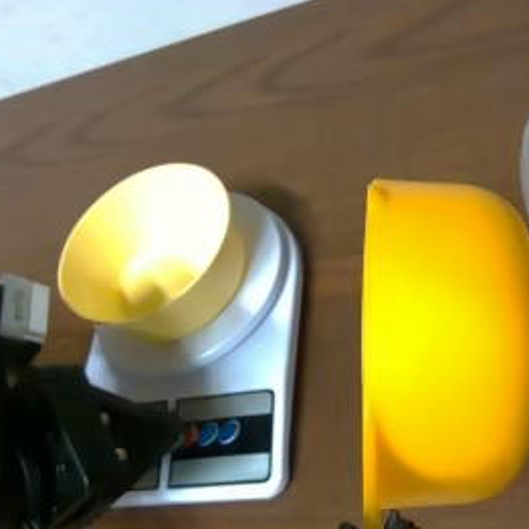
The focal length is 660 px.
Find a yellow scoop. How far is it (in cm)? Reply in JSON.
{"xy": [451, 271], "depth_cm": 9.9}
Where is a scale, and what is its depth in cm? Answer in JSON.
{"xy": [217, 372], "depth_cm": 40.6}
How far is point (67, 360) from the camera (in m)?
0.489
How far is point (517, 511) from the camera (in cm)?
33.1
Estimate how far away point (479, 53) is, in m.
0.509
